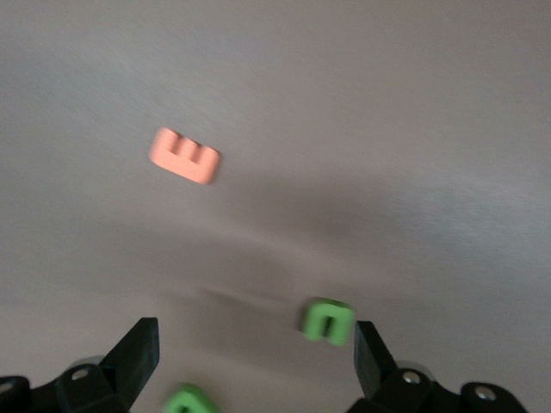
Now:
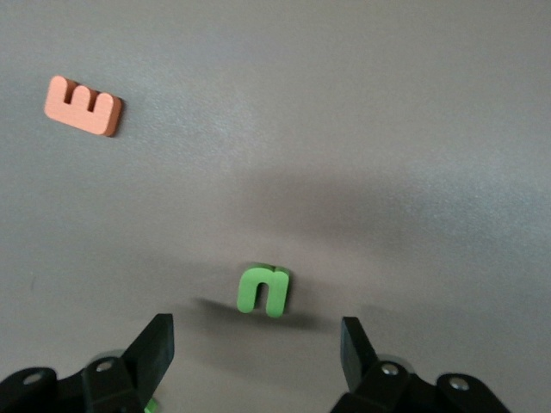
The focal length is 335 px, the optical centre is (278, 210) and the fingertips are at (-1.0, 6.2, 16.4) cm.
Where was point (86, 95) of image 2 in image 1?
[189, 146]
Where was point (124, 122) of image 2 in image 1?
[220, 172]
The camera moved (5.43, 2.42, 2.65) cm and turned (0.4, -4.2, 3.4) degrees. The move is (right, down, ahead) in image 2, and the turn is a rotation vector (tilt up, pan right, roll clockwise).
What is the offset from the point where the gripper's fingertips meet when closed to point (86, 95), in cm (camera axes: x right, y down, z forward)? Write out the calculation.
Match in image 1: (189, 146)
Lens distortion: small
Corrected for the turn = (189, 146) rotated by (-0.4, 4.2, -3.4) degrees = (211, 154)
Disparity in x = 211 - 86 = 125 px
Pixels from centre = 211 - 278 = -67 px
Depth = (focal length * move right - pixels from centre * move ahead) / disparity = (335 * 5.43 - (-67) * 2.65) / 125 = (1819.05 - (-177.55)) / 125 = 1996.6 / 125 = 16.0 cm
Right of the camera ≈ -9.3 cm
Down from the camera ≈ -5.6 cm
From the fingertips = (right, down, depth) - fingertips = (-9.3, -5.6, 16.0) - (-1.0, 6.2, 16.4) = (-8.3, -11.8, -0.4) cm
Between the fingers? no
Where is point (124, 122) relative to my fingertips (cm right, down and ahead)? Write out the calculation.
Match in image 1: (220, 172)
Lens distortion: small
Corrected for the turn = (220, 172) rotated by (-0.4, 4.2, -3.4) degrees = (243, 177)
Disparity in x = 243 - 124 = 119 px
Pixels from centre = 243 - 278 = -35 px
Depth = (focal length * move right - pixels from centre * move ahead) / disparity = (335 * 5.43 - (-35) * 2.65) / 119 = (1819.05 - (-92.75)) / 119 = 1911.8 / 119 = 16.1 cm
Right of the camera = (x - centre x) * depth / focal length = (124 - 278) * 16.1 / 335 = -7.4 cm
Down from the camera = (y - centre y) * depth / focal length = (122 - 210) * 16.1 / 335 = -4.2 cm
From the fingertips = (right, down, depth) - fingertips = (-7.4, -4.2, 16.1) - (-1.0, 6.2, 16.4) = (-6.4, -10.4, -0.3) cm
Between the fingers? no
